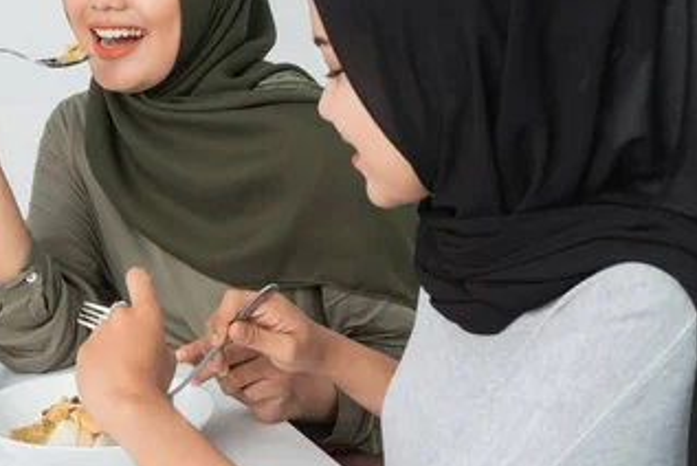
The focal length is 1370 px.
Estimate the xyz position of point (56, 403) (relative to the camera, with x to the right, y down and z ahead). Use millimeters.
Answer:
(-274, 160, 1276)

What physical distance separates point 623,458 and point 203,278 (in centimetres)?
91

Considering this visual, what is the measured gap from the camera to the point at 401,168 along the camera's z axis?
1012mm

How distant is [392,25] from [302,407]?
51 centimetres

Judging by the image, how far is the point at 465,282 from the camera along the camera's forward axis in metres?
1.02

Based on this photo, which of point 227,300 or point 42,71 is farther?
point 42,71

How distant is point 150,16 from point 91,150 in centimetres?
19

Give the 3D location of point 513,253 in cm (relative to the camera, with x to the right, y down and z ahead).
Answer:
(12, 1, 97)

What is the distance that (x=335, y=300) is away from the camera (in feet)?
5.35

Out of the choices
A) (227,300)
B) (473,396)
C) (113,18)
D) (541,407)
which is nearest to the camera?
(541,407)

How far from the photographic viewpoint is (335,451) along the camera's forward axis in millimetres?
1521

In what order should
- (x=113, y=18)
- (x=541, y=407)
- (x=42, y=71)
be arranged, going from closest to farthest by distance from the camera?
(x=541, y=407) < (x=113, y=18) < (x=42, y=71)

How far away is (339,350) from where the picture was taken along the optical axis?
51.7 inches

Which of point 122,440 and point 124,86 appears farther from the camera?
point 124,86

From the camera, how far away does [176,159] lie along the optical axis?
5.53ft

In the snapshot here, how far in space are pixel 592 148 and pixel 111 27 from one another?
0.84m

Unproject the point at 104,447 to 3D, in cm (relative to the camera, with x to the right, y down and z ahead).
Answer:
(-20, 17, 111)

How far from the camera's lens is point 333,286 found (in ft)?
5.33

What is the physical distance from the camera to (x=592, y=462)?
83 centimetres

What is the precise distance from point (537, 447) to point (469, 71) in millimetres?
264

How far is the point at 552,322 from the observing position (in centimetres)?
89

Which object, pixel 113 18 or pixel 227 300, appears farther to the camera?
pixel 113 18

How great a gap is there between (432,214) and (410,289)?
22.8 inches
